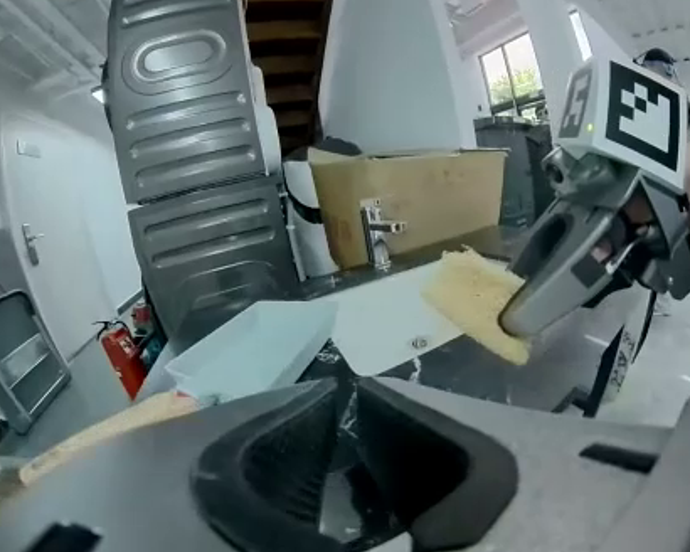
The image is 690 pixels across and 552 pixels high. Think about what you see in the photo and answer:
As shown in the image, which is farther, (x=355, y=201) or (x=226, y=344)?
(x=355, y=201)

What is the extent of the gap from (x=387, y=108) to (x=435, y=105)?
421 mm

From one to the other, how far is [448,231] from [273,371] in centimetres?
68.5

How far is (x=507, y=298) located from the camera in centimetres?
16.5

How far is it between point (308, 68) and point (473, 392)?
91.27 inches

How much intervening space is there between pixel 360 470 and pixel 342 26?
234.2cm

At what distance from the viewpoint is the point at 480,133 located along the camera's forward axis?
1.096 meters

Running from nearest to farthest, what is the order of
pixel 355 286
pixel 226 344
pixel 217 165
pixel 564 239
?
pixel 564 239 < pixel 226 344 < pixel 355 286 < pixel 217 165

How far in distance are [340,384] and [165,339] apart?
2.849ft

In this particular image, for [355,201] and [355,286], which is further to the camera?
[355,201]

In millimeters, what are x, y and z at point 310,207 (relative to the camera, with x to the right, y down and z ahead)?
(-200, -394, 1423)

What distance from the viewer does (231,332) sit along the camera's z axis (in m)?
0.376

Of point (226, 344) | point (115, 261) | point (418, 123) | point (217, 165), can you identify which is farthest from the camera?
point (115, 261)

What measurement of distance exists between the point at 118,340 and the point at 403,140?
1729 mm

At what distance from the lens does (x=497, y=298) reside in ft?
0.545

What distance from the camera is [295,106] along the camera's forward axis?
2.048 metres

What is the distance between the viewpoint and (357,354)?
0.317m

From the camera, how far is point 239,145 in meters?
0.718

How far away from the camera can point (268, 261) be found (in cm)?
85.3

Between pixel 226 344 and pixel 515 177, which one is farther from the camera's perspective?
pixel 515 177

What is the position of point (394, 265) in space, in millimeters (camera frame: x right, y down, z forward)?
(130, -28, 659)

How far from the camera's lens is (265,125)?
75.8 centimetres

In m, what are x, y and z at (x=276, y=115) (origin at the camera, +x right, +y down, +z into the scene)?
(-0.638, -1.497, 2.059)
